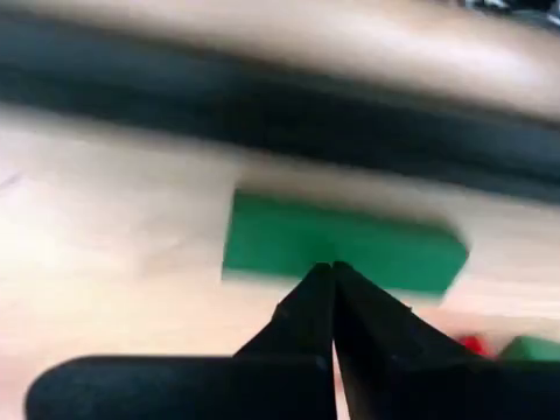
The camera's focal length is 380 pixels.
<question>Determine the additional camera distance of point column 85, row 351 over the smooth green bar at column 340, row 243.
[A] 41 millimeters
[B] 20 millimeters
[C] 29 millimeters</question>
<answer>A</answer>
<question>Can you tell how far point column 89, row 378 is from the camera?
[A] 59 millimeters
[B] 35 millimeters
[C] 20 millimeters
[D] 100 millimeters</question>
<answer>B</answer>
<question>Estimate the distance between the camera and point column 209, row 342.
[A] 237 millimeters
[B] 65 millimeters
[C] 154 millimeters
[D] 100 millimeters</question>
<answer>C</answer>
<question>How far away does point column 86, row 35 sit from the point where this was shot?
[A] 36 millimeters
[B] 72 millimeters</question>
<answer>B</answer>
<question>Check whether the distance from the camera to point column 485, row 19 exceeds 40 millimeters.
[A] No
[B] Yes</question>
<answer>B</answer>
<question>Report the depth value at point column 55, row 351.
[A] 296 millimeters
[B] 153 millimeters</question>
<answer>B</answer>
<question>Distance of point column 148, row 172 from the lens?
[A] 205 millimeters
[B] 57 millimeters
[C] 108 millimeters
[D] 30 millimeters</question>
<answer>C</answer>
